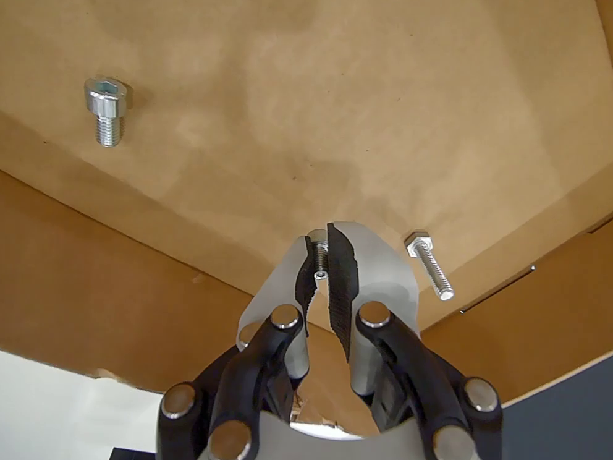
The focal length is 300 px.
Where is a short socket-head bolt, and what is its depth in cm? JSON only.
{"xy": [108, 107], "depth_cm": 9.3}
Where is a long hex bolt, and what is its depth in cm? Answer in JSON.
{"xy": [429, 268], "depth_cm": 14.8}
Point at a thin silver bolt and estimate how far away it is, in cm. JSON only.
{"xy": [319, 258], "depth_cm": 12.0}
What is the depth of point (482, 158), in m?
0.137
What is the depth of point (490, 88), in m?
0.117
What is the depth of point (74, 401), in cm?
23.0
